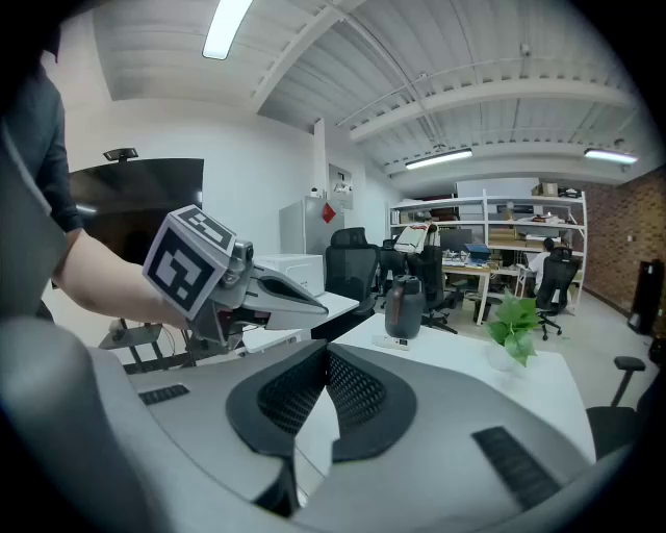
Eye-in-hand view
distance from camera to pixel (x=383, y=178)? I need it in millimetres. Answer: around 3160 millimetres
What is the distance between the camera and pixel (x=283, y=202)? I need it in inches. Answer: around 68.1 inches
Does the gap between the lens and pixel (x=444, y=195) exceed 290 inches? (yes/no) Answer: no
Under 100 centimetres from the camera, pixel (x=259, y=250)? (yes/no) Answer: no
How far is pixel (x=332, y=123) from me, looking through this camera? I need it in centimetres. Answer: around 185.9 centimetres
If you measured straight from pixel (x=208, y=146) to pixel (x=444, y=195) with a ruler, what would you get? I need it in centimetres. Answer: around 546.2 centimetres
